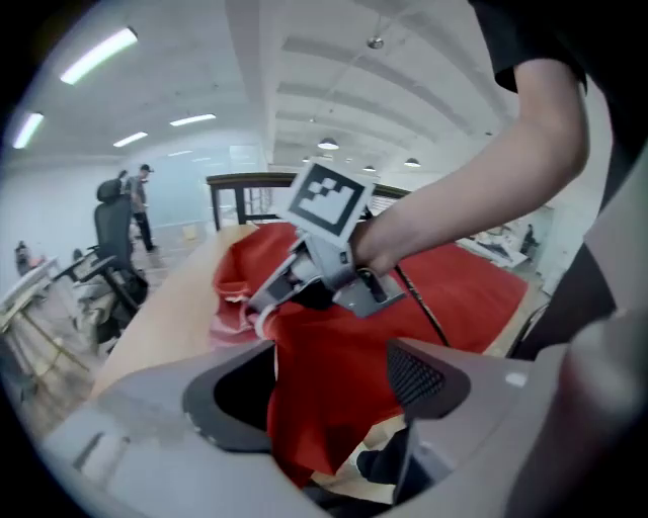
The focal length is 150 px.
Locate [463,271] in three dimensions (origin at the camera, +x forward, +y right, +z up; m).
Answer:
(0.450, 0.482, -0.024)

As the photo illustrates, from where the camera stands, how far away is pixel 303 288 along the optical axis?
0.159m

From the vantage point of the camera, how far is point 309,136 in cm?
501.8

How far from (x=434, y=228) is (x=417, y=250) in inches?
1.19

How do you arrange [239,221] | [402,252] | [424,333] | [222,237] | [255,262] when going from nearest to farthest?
[402,252]
[424,333]
[255,262]
[222,237]
[239,221]

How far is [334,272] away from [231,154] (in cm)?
596.6

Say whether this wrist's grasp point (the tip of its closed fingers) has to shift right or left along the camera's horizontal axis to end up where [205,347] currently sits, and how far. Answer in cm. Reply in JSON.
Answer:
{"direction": "left", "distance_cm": 17.4}

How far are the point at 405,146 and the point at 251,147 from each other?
19.226 ft

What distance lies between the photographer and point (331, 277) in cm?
13.0

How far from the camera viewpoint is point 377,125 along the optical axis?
4108 mm

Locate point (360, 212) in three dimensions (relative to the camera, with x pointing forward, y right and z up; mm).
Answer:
(119, 26, 42)

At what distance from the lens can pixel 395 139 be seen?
4.698 meters

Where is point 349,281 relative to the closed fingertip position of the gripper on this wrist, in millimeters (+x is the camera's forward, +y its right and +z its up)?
(27, 11, 38)

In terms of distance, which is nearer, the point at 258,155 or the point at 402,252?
the point at 402,252

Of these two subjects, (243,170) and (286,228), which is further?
(243,170)

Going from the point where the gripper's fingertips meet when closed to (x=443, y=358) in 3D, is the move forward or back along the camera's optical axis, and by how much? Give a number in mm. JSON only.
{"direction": "back", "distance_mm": 54}

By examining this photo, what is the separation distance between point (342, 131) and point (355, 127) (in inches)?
19.93

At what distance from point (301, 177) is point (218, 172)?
5903mm

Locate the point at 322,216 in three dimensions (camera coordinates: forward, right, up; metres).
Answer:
(0.120, -0.005, 0.039)

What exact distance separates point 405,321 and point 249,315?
0.253 metres

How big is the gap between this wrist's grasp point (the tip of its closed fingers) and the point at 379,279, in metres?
0.075

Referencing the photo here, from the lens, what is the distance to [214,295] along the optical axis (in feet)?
0.819

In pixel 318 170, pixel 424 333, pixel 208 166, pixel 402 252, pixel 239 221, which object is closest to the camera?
pixel 318 170

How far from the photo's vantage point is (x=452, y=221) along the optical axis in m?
0.119

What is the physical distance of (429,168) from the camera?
4768mm

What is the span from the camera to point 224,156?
3.713 metres

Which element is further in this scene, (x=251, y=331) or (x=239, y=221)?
(x=239, y=221)
